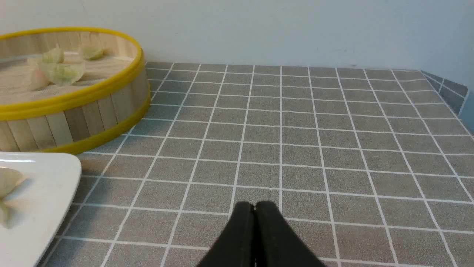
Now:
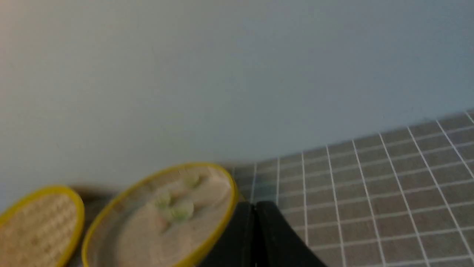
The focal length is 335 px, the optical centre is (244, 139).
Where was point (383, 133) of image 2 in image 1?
[311, 67]
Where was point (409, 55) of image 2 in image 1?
out of view
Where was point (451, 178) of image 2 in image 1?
[363, 112]
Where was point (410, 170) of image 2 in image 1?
[328, 99]
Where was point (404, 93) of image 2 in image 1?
[345, 29]
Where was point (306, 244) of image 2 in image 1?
[204, 133]
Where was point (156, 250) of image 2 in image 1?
[22, 103]
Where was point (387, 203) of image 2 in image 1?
[298, 118]
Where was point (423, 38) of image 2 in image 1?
out of view
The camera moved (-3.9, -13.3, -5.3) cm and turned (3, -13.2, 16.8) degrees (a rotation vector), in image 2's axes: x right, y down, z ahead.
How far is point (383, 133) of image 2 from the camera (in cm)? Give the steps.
In image 1: (311, 67)
Lens distortion: small
Corrected for the turn = (311, 67) rotated by (-3, 13.2, -16.8) degrees = (371, 52)
Parallax in y = 52 - 133 = -81 px
Pixels from centre = 52 - 139 = -87 px
Depth = (focal length · move down - pixels from centre · move ahead) / parallax = (335 · (-13.3) - (-87) · (-5.3)) / (-81) = (-4455.5 - 461.1) / (-81) = -4916.6 / (-81) = 60.7 cm
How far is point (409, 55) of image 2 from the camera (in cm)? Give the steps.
In image 1: out of view, so can't triangulate
Depth by eye ≈ 52.9 cm
